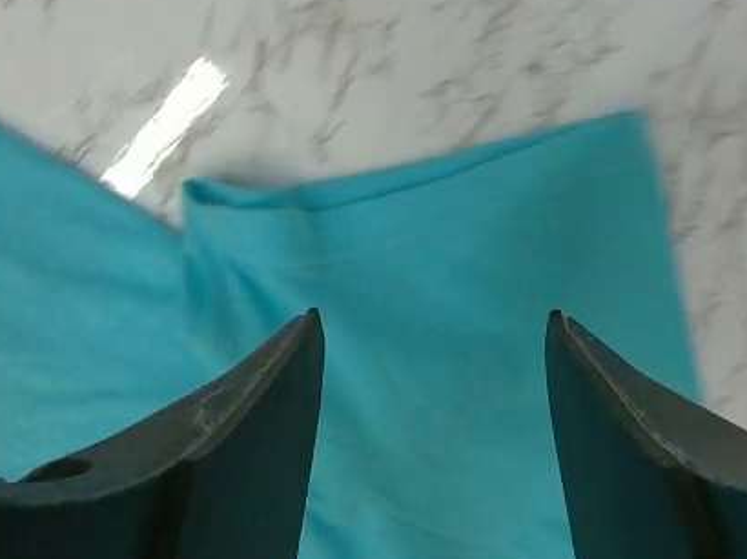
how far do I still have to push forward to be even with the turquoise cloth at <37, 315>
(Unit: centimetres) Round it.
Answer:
6 centimeters
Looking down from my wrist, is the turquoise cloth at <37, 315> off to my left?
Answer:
Yes
